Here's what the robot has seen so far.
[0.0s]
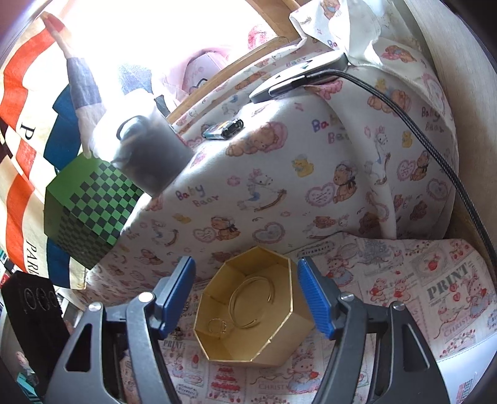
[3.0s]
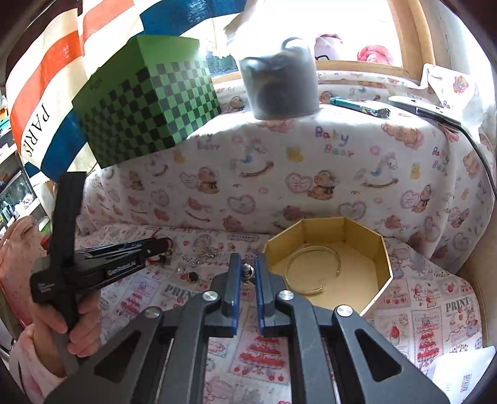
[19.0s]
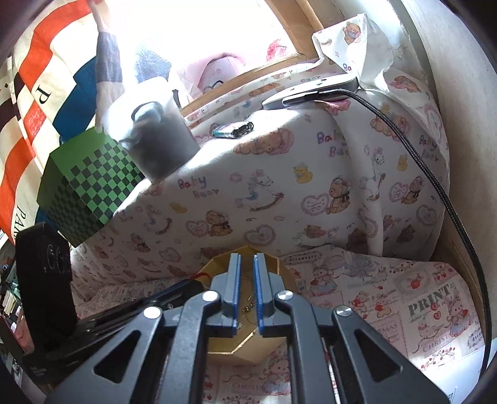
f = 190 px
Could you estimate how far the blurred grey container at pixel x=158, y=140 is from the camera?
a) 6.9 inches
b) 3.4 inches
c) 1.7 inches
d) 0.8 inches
a) 6.9 inches
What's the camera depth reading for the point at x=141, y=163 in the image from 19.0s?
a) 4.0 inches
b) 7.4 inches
b) 7.4 inches
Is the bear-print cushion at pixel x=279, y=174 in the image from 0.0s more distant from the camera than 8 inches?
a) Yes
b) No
b) No
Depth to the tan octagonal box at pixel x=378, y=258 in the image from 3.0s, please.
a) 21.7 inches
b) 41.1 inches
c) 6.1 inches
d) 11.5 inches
c) 6.1 inches
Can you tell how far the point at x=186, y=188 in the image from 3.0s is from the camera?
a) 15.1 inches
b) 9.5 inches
b) 9.5 inches
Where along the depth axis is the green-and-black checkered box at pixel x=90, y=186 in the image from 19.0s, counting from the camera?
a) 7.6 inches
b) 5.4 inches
a) 7.6 inches
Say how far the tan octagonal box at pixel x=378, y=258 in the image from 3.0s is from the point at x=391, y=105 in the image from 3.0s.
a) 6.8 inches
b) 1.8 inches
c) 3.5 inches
a) 6.8 inches
